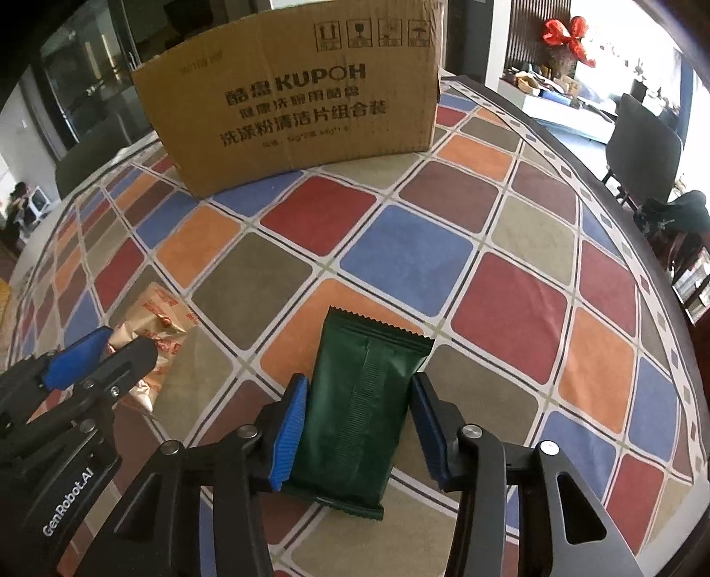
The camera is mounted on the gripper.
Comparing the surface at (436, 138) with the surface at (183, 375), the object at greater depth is the surface at (436, 138).
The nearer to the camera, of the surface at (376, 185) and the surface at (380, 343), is the surface at (380, 343).
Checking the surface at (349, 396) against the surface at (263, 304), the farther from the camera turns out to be the surface at (263, 304).
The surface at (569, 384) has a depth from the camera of 5 inches.
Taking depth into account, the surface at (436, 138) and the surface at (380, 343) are 9 inches apart.
